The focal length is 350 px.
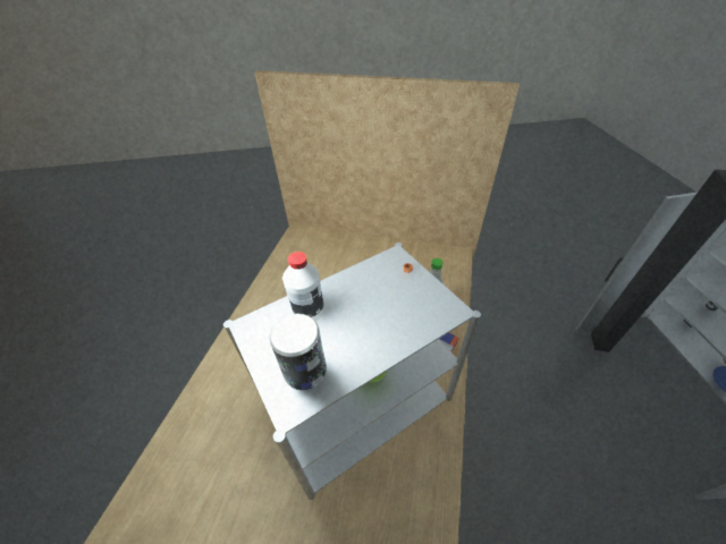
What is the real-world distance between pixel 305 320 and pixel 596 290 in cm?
225.5

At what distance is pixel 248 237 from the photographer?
264.0cm

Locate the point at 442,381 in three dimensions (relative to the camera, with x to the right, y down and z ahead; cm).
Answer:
(21.7, 29.7, 94.4)

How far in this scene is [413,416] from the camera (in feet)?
2.870

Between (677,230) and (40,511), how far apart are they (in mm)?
2803

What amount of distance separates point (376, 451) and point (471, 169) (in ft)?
2.826

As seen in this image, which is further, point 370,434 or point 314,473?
point 370,434

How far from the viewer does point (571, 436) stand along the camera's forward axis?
1.568m

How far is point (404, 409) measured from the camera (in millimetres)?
887

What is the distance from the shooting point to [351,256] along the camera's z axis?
1307 millimetres

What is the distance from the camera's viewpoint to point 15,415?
5.618 feet

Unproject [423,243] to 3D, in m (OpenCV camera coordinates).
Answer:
(0.235, -0.112, 1.350)

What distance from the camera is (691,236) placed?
131.0 centimetres

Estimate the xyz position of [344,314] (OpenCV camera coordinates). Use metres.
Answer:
(-0.036, 0.081, 0.667)

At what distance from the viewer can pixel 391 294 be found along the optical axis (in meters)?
0.700

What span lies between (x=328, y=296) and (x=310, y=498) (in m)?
0.440

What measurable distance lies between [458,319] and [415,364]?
0.615ft

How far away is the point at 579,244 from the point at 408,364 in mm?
2259

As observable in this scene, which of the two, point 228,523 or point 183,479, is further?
point 183,479

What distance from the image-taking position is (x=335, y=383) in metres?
0.567
